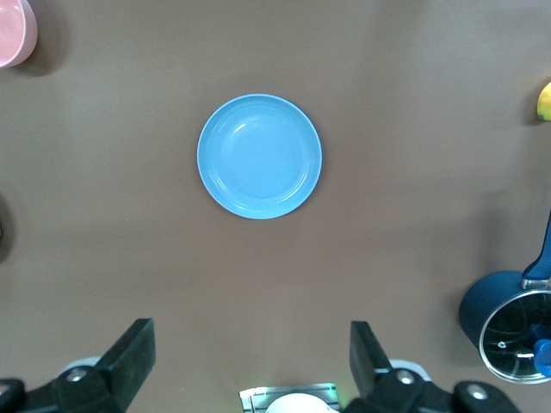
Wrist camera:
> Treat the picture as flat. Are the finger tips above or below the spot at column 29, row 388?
The finger tips appear above the spot at column 29, row 388 in the picture.
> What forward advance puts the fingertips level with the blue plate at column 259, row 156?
0.400 m ahead.
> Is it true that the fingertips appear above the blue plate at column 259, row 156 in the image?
No.
